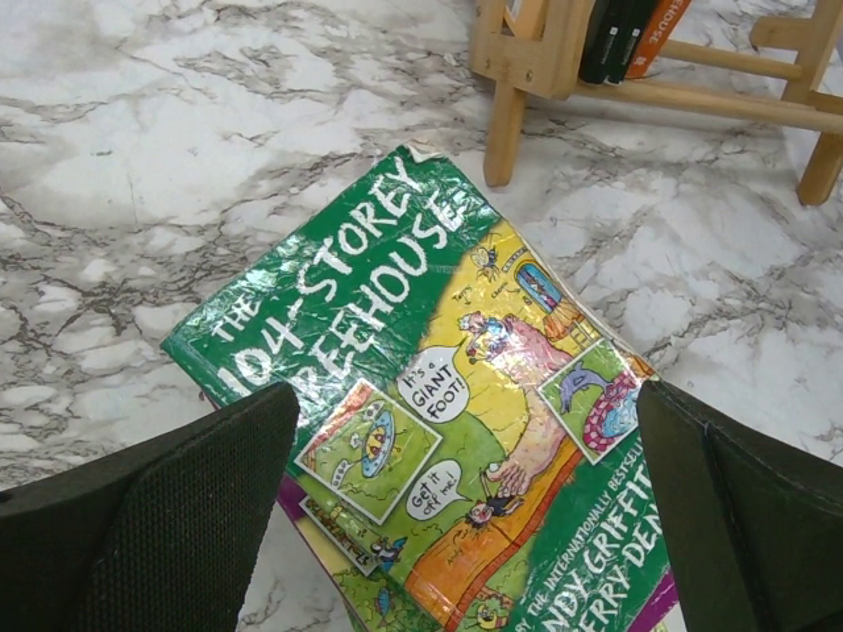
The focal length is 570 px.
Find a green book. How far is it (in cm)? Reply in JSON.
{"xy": [466, 457], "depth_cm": 21.6}
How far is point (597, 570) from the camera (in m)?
0.218
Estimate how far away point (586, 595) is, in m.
0.215
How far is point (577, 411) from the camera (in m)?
0.232
